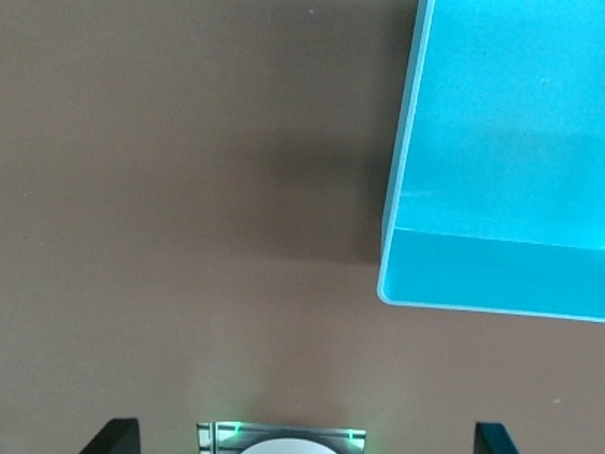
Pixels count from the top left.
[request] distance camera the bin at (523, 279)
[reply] About 470 millimetres
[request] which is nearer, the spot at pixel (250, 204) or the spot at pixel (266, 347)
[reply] The spot at pixel (250, 204)
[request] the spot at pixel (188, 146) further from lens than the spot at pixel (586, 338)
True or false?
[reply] False
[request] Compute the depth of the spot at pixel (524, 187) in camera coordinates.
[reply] About 490 millimetres
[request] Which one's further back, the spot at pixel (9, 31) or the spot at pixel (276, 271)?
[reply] The spot at pixel (276, 271)
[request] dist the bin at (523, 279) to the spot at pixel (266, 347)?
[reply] About 275 millimetres
